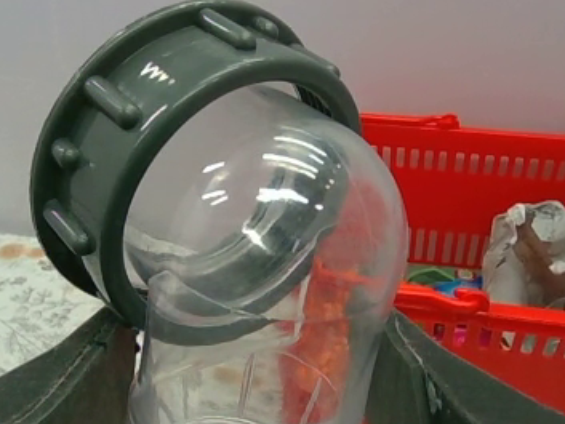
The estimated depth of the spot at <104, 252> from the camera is 10 centimetres.
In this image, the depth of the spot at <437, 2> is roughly 67 centimetres.
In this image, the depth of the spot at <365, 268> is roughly 11 centimetres.
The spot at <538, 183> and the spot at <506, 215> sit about 6 centimetres from each other.
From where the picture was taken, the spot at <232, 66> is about 10 centimetres away.
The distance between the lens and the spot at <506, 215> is 68 centimetres.
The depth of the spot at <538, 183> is 70 centimetres.
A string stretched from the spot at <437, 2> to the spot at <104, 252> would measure 64 centimetres.
